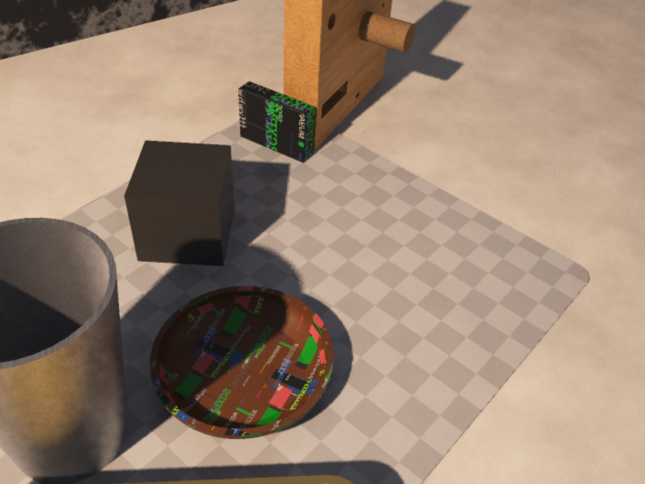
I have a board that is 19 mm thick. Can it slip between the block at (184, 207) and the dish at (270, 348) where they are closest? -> Yes.
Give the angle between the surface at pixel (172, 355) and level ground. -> ~38°.
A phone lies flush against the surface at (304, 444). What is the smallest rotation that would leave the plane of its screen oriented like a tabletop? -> ~0°.
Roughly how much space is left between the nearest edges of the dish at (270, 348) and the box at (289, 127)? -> ~148 mm.
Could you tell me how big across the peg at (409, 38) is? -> ~23 mm.
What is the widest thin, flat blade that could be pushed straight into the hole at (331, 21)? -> ~12 mm.
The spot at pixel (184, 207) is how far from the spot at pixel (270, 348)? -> ~101 mm.
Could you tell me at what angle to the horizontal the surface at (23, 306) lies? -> ~84°.
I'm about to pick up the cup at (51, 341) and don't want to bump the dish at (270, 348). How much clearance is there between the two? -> ~15 mm.
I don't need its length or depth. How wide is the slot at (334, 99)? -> ~13 mm.
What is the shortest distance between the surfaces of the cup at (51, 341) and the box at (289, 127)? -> ~230 mm.
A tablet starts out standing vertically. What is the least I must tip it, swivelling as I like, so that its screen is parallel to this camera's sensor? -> ~44°.
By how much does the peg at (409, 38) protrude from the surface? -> ~39 mm.
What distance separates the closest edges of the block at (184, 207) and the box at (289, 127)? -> ~74 mm.
